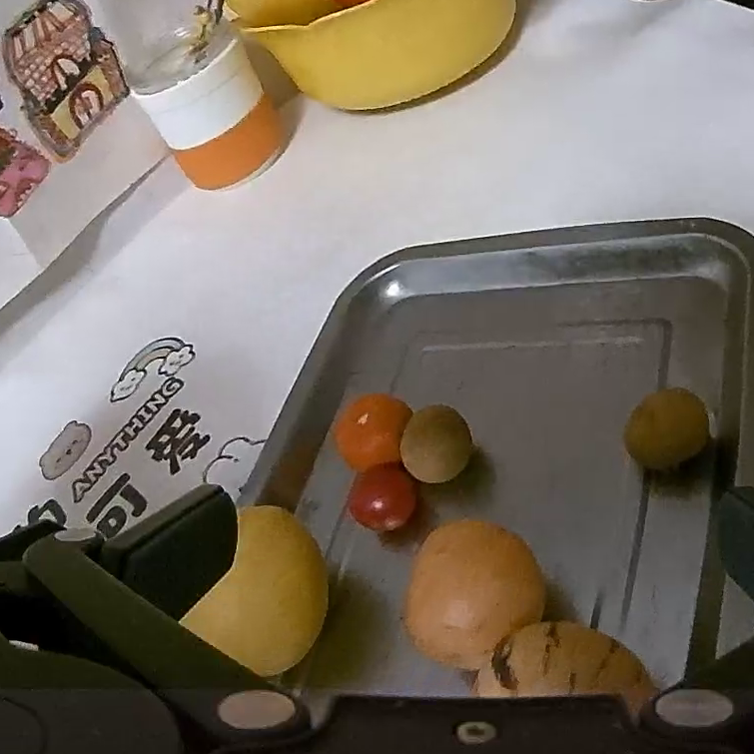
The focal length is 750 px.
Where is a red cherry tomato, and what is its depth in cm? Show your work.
Position in the image: (381, 498)
Opposite edges: (348, 498), (417, 498)
Apparent span = 417 - 348 = 69 px
Real span ≈ 2.6 cm
Distance = focal length · real span / apparent span = 750 · 2.6 / 69 = 28.3 cm
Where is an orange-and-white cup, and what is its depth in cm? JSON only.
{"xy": [205, 102], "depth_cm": 45.3}
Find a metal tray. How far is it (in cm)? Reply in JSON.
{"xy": [548, 332], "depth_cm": 31.8}
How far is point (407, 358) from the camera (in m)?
0.338
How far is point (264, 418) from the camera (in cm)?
34.3
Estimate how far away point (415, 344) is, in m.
0.342
